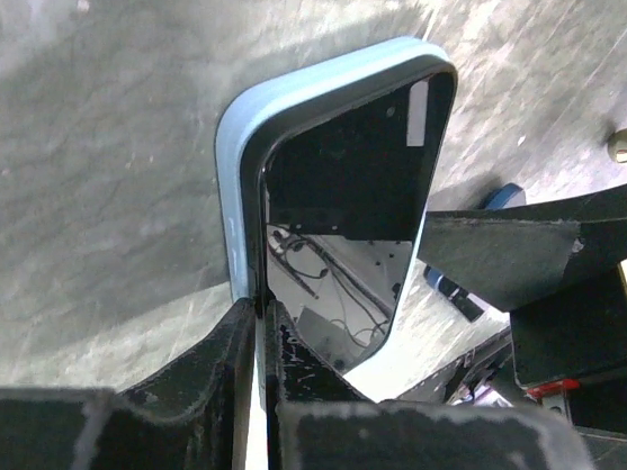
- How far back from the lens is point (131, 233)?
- Somewhere near 11.9 cm.
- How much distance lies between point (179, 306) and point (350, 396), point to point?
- The distance is about 8.3 cm.
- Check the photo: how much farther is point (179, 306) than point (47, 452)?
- Roughly 11.6 cm farther from the camera.
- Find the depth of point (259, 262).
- The depth is 13.2 cm.
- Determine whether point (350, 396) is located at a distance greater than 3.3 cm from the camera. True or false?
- true
